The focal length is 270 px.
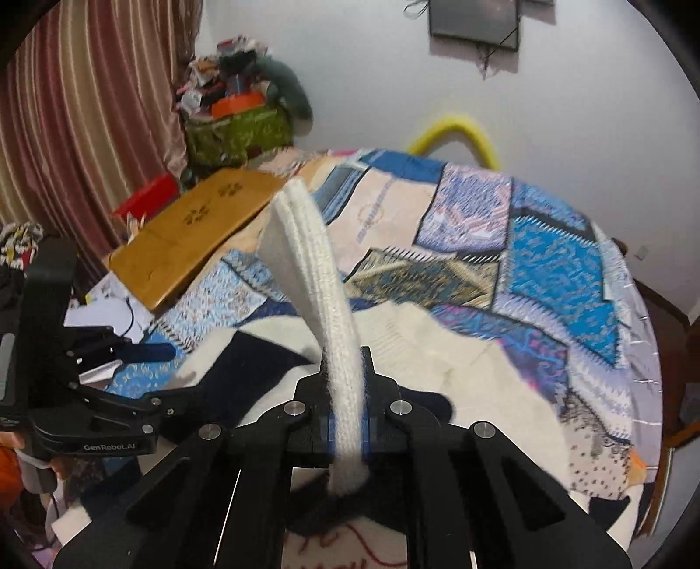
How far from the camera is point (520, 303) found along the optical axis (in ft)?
0.971

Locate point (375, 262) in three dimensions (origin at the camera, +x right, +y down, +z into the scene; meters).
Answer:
(0.059, -0.049, 0.480)

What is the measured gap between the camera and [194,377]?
235mm

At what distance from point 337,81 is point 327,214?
3.806 ft

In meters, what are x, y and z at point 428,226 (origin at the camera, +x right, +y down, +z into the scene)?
(0.163, -0.119, 0.484)

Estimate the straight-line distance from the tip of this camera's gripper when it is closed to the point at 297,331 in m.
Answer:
0.164

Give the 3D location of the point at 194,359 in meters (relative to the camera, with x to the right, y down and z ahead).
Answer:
(-0.160, 0.075, 0.256)

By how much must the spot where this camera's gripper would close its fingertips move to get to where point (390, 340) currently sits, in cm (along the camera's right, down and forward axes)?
(4.5, 1.1, 12.1)

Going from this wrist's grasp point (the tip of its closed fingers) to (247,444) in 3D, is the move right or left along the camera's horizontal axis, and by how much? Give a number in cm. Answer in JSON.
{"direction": "left", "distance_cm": 2.6}

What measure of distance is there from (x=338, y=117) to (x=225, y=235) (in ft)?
3.849

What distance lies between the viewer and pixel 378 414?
0.075 metres

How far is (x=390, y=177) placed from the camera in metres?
0.585

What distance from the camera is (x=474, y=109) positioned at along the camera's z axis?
0.951 metres

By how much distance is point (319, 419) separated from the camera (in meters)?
0.073

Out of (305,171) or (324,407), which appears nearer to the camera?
(324,407)

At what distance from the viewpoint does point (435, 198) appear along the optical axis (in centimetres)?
52.8

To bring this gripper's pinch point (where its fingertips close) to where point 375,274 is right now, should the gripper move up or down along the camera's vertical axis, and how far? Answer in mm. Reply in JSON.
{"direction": "up", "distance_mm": 63}

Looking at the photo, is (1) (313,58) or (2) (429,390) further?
(1) (313,58)

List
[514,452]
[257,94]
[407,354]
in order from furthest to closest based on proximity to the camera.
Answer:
1. [257,94]
2. [407,354]
3. [514,452]

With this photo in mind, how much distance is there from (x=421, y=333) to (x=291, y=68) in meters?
1.683

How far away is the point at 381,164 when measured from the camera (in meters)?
0.623

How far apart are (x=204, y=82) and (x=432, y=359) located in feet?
6.322

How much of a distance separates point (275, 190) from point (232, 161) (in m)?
0.904

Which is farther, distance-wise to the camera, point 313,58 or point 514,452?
point 313,58

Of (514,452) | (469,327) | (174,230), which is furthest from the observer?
(174,230)

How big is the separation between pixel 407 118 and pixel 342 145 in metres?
0.449

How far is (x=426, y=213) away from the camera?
502mm
